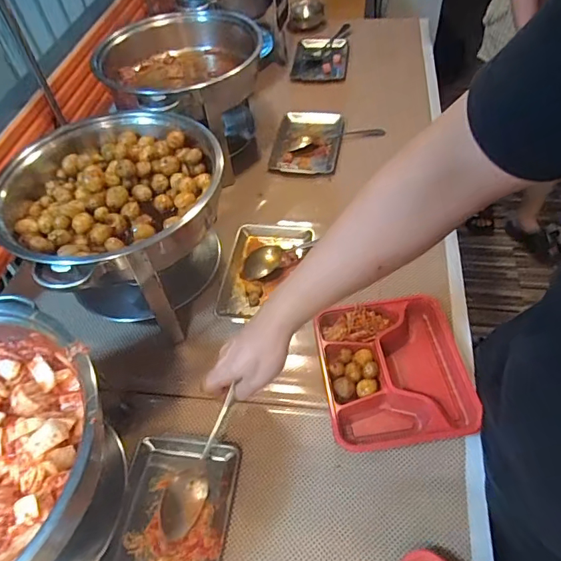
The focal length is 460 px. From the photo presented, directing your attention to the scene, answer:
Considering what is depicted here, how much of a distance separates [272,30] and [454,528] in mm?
1288

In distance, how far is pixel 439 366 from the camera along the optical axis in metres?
0.64

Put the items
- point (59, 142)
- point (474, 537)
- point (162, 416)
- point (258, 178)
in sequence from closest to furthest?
point (474, 537), point (162, 416), point (59, 142), point (258, 178)

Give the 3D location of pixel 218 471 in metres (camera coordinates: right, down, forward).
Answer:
(-0.078, 0.243, 0.577)

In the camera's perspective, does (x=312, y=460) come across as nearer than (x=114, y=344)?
Yes

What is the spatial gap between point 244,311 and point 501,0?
114.0cm

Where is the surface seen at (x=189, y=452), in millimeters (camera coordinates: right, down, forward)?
(-117, 222, 586)

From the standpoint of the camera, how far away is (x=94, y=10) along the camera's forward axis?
1219 mm

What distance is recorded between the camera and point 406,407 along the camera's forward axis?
589mm

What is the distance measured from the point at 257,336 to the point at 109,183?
36.1 centimetres

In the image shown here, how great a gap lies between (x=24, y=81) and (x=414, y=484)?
8.385 ft

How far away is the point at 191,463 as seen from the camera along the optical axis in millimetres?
586

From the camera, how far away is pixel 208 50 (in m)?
0.97

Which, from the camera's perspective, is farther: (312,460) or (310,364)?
(310,364)

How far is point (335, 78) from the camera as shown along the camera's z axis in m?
1.15

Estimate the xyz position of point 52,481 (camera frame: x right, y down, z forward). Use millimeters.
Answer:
(-209, 185, 420)

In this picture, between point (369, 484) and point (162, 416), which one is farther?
point (162, 416)

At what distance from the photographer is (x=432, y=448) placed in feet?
1.86

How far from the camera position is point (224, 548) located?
1.707 ft

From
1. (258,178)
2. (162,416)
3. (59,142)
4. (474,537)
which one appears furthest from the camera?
(258,178)

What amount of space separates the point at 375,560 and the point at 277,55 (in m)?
1.18

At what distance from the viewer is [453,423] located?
22.10 inches

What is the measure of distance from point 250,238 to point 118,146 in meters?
0.26
